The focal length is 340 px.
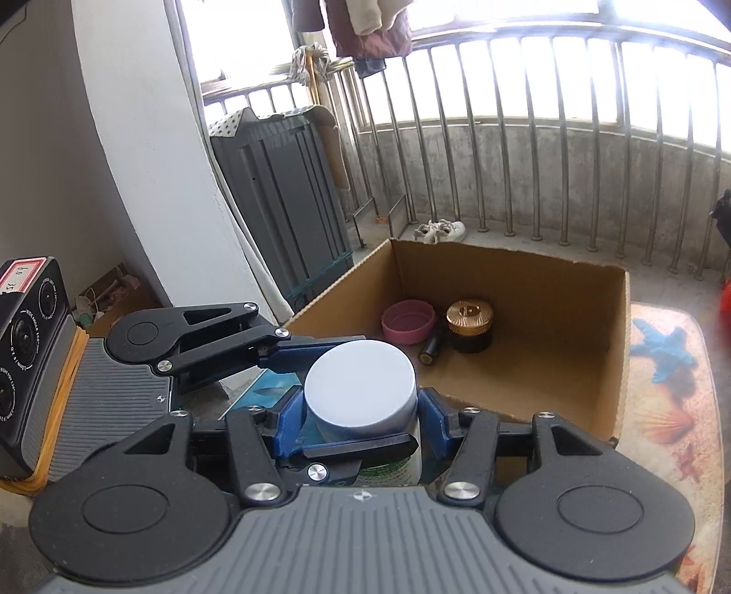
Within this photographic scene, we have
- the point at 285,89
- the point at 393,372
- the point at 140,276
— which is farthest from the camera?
the point at 285,89

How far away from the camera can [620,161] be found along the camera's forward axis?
1.012 metres

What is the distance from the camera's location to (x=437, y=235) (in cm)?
152.3

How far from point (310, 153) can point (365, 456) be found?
127.4 cm

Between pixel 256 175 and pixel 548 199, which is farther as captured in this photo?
pixel 548 199

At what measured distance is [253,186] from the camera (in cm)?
105.4

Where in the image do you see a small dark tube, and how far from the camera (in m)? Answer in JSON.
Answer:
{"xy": [432, 350], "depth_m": 0.383}

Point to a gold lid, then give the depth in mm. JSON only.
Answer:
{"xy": [469, 325], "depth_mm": 367}

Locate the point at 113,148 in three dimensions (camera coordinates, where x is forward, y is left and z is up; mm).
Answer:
(606, 635, 405)

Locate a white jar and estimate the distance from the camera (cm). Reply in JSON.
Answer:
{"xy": [361, 393], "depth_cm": 11.2}

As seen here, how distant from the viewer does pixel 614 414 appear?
0.173 meters

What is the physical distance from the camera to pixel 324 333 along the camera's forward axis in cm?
36.6

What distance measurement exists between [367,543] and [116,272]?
56.30 inches

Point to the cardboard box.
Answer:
(612, 366)

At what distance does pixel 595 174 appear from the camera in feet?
3.691

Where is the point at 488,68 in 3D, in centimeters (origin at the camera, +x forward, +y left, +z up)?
(116.9, -56.8, 108.9)

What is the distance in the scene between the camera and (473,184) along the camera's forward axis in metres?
1.583

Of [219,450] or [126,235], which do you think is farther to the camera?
[126,235]

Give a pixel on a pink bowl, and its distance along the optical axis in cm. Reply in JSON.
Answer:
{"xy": [408, 321], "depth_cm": 44.9}

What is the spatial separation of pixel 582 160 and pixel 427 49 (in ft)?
2.900

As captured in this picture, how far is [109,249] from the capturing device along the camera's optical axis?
1070 millimetres

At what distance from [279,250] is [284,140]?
41.0cm
